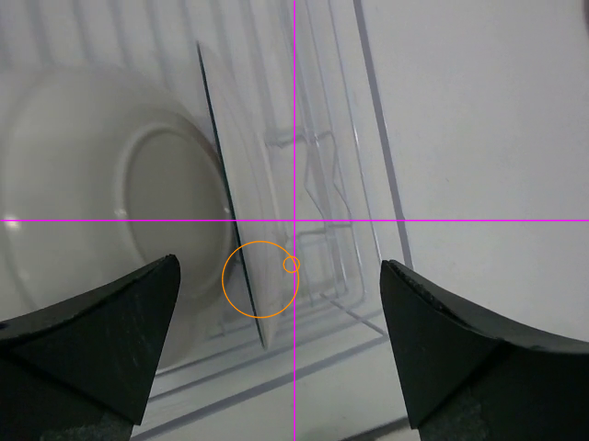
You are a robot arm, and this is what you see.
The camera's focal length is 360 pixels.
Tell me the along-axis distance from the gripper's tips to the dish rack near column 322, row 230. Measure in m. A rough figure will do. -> 0.16
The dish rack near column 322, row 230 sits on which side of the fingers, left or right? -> right
